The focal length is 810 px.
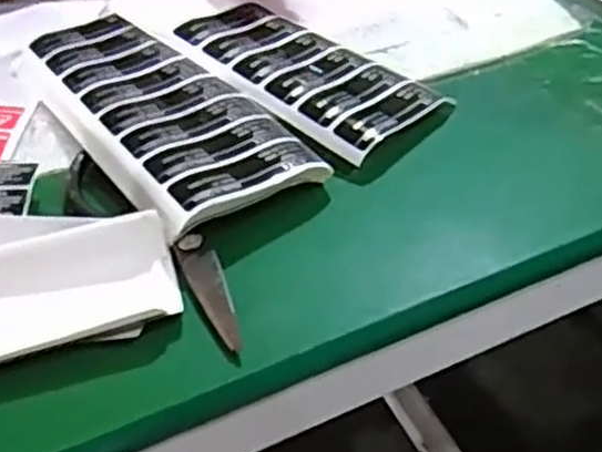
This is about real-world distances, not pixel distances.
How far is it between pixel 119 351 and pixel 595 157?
10.72 inches

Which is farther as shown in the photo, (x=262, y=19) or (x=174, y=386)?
(x=262, y=19)

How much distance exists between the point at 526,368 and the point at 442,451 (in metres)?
0.205

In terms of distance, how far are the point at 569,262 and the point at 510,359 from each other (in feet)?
2.945

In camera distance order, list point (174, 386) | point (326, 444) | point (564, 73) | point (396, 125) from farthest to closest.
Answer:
point (326, 444), point (564, 73), point (396, 125), point (174, 386)

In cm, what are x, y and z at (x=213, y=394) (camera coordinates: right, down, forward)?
(-3.9, 7.5, 35.8)

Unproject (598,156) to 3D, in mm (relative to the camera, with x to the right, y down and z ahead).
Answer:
(163, -38, 446)

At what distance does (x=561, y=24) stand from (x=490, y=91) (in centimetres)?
9.2

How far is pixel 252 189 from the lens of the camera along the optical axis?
0.418 meters

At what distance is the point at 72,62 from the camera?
51.9 cm

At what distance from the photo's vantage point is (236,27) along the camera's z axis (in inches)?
21.04

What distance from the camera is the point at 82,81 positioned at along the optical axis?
1.650 ft

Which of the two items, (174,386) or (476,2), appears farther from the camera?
(476,2)

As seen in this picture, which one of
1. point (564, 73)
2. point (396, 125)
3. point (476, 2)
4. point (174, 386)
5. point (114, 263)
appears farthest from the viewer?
point (476, 2)

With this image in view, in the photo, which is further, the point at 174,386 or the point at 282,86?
the point at 282,86

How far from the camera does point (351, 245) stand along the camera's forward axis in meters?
0.415

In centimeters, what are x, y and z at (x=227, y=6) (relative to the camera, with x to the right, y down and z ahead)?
(-5.0, -15.0, 55.9)

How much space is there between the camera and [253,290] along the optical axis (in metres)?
0.392

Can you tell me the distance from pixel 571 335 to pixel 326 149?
849 millimetres

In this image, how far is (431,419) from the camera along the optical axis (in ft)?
3.807

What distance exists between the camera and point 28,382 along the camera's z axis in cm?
37.5

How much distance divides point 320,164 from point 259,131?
0.044 metres

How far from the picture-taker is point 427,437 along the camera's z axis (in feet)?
3.768
